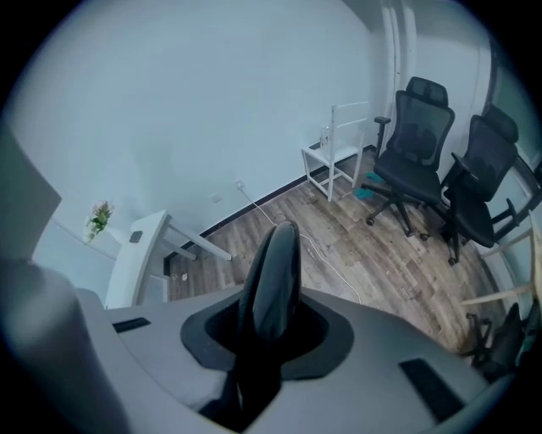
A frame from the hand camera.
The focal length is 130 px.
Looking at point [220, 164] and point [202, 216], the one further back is point [202, 216].
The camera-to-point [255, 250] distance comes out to 117.8 cm.
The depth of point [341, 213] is 112.3 cm.
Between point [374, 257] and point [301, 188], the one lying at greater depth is point [301, 188].
